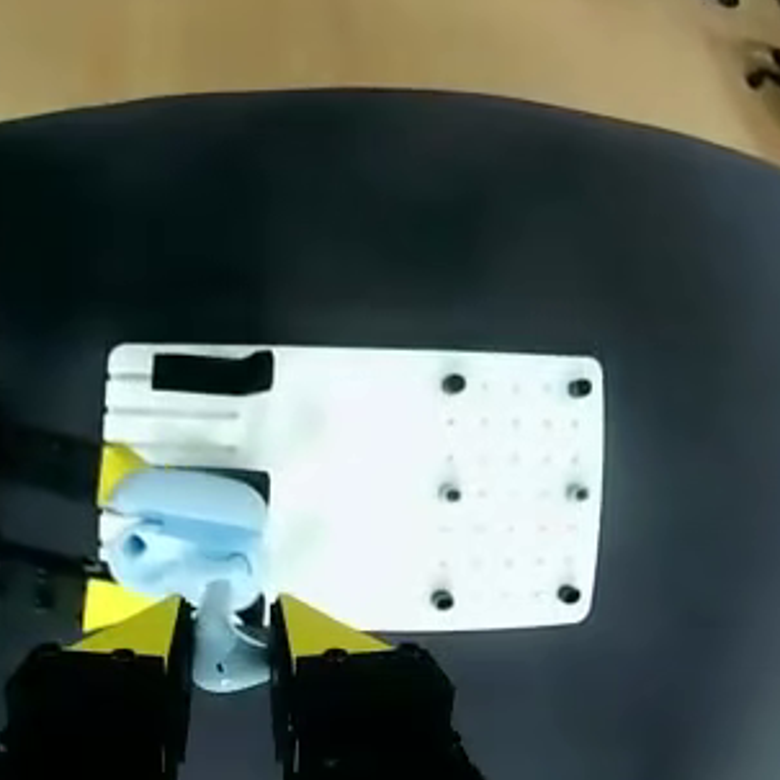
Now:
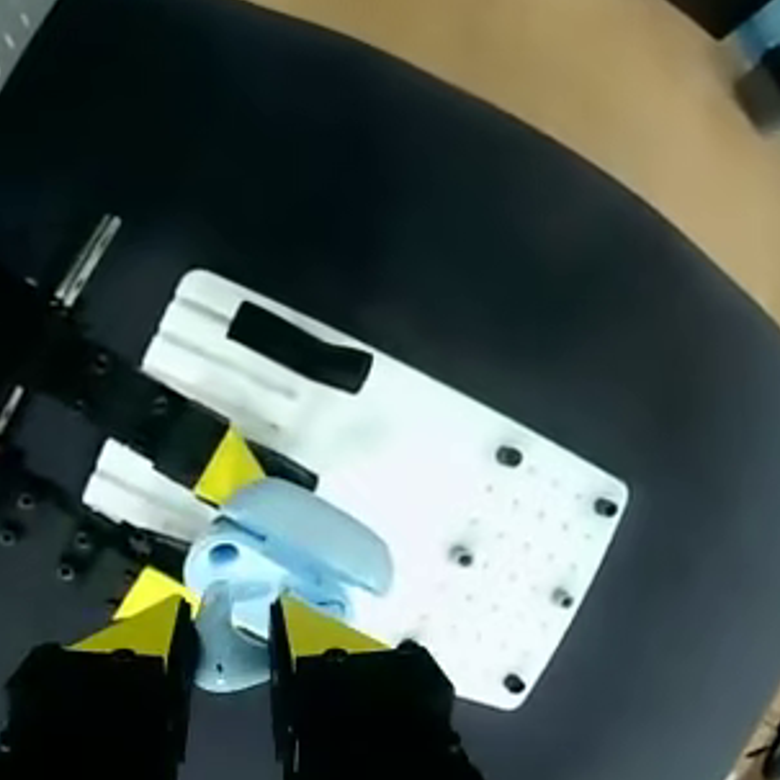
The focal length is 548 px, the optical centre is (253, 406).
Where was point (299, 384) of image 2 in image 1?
[236, 404]
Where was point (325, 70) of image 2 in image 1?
[161, 135]
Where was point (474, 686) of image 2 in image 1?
[528, 610]
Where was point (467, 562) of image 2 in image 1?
[458, 496]
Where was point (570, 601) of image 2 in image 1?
[586, 491]
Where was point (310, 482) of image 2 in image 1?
[262, 481]
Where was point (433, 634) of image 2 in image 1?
[459, 576]
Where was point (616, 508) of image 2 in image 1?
[592, 384]
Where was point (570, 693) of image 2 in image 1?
[638, 583]
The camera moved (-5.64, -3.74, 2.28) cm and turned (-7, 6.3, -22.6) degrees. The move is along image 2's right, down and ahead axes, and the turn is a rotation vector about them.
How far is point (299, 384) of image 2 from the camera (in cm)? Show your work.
Same point in image 1: (236, 404)
Lens distortion: small
Without the rotation = (236, 404) rotated by (7, -6.3, 22.6) degrees = (192, 320)
Parallax in x = 192 - 299 = -107 px
Pixels from centre = 192 - 253 = -61 px
Depth = (focal length · move right - pixels from centre · move ahead) / parallax = (548 · (-5.64) - (-61) · 2.28) / (-107) = (-3090.72 - (-139.08)) / (-107) = -2951.64 / (-107) = 27.6 cm
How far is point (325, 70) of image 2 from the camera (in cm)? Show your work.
Same point in image 1: (161, 135)
Lens distortion: too large to triangulate
Estimated depth ≈ 28.0 cm
